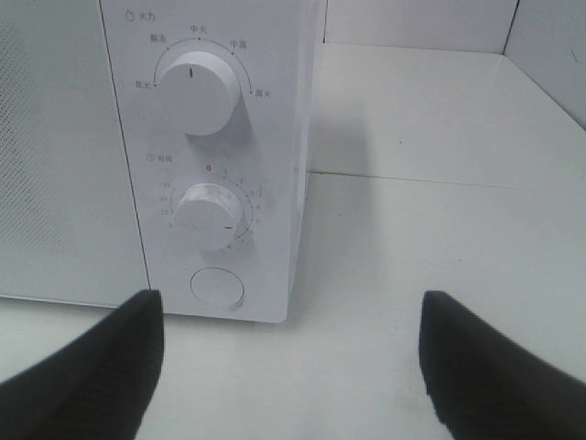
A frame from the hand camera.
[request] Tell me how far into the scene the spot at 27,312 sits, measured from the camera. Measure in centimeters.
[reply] 33.5 cm
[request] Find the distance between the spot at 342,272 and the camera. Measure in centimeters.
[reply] 39.0 cm
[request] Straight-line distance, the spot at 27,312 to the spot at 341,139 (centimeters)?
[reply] 41.2 cm
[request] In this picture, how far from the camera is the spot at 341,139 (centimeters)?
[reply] 61.2 cm
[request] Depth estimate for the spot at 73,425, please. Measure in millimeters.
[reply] 70 mm
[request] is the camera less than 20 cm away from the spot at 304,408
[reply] no
